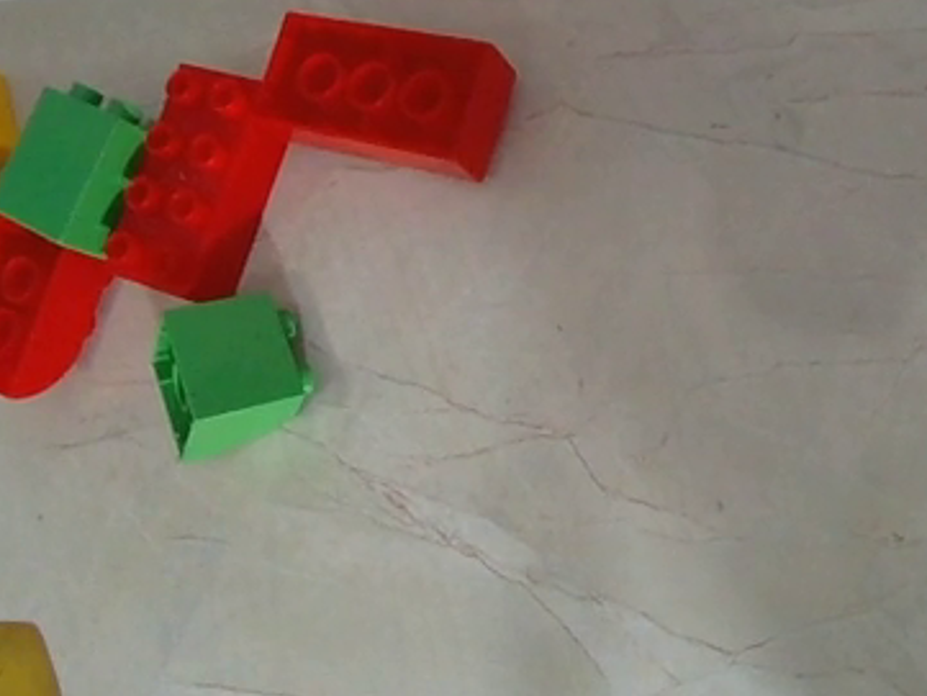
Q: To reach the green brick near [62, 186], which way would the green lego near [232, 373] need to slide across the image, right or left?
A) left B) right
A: A)
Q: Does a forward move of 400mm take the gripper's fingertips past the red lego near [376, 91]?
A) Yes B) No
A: A)
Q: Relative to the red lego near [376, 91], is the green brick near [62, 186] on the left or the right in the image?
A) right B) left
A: B)
